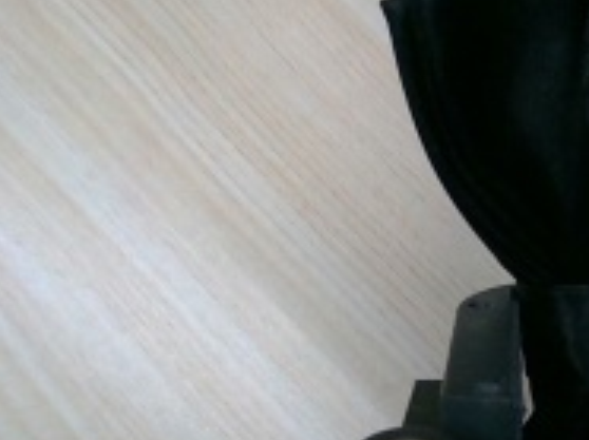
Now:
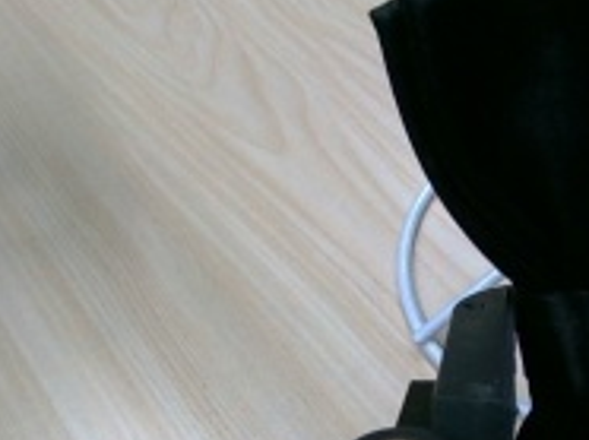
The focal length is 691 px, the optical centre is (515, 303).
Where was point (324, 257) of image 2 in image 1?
out of view
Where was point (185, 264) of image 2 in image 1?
out of view
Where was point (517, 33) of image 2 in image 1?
moved
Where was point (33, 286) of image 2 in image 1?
out of view
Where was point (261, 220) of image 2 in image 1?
out of view
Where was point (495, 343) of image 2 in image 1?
on the gripper
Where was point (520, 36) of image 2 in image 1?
moved
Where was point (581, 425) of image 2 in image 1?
moved
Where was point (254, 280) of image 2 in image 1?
out of view
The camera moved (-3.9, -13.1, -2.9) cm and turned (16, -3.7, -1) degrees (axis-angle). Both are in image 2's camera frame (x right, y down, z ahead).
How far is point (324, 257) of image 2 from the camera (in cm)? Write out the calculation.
Same point in image 1: out of view, so can't triangulate
Depth by eye ~ 28.0 cm
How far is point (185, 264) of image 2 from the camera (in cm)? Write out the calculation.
Same point in image 1: out of view, so can't triangulate
Depth by eye ~ 28.2 cm
